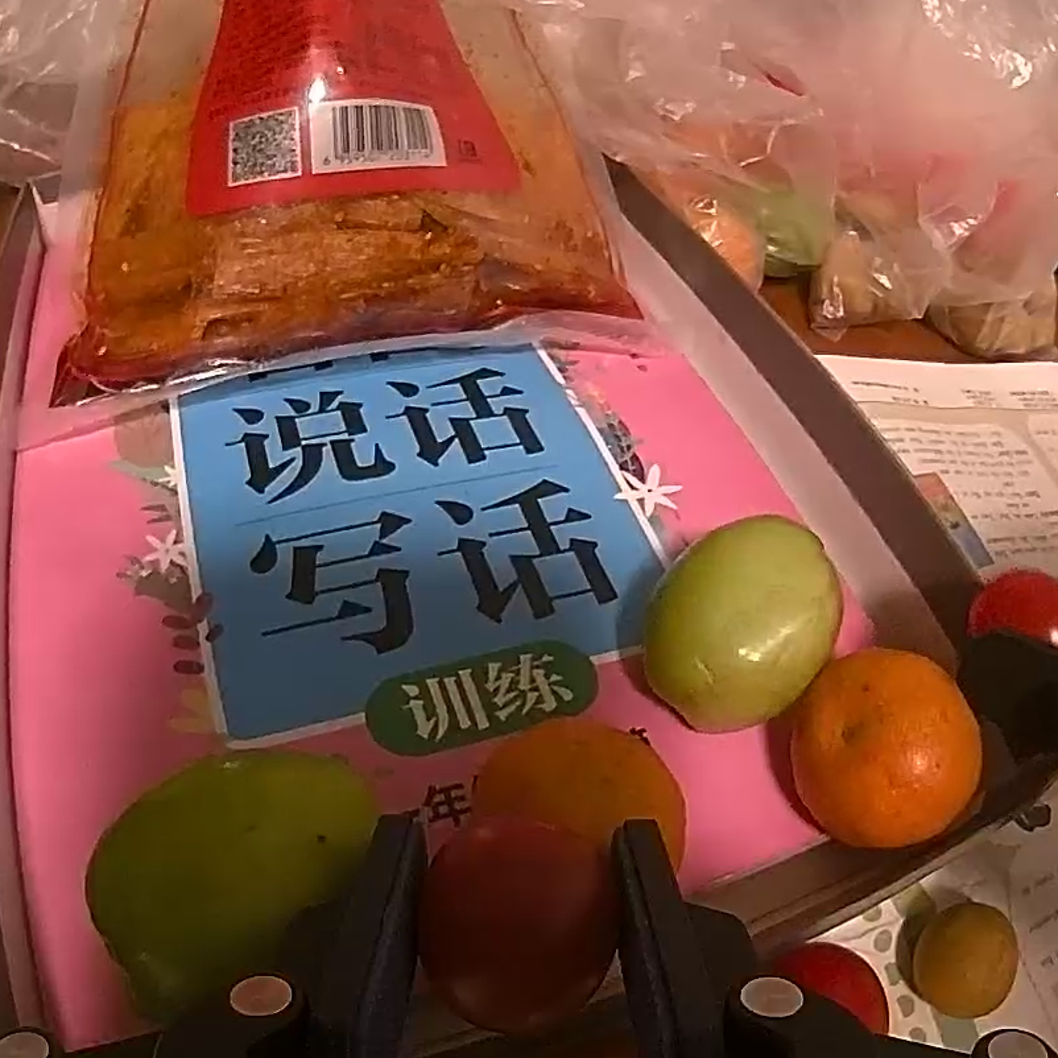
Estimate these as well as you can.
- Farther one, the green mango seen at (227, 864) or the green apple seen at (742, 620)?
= green apple
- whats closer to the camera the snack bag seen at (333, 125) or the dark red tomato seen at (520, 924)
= dark red tomato
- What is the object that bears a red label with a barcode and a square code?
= It is a clear plastic package of orange-brown food.
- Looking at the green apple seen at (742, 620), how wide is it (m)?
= 0.048
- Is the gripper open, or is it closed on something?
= The gripper is closed around a round, dark red fruit.
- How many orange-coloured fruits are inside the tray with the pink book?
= Two fruits
